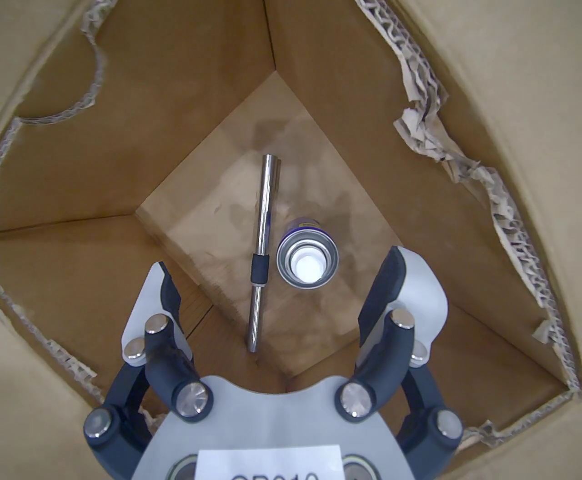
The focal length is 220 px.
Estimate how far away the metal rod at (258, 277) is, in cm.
25.1
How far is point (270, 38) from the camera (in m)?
0.17
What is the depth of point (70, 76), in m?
0.09
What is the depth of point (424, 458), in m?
0.06
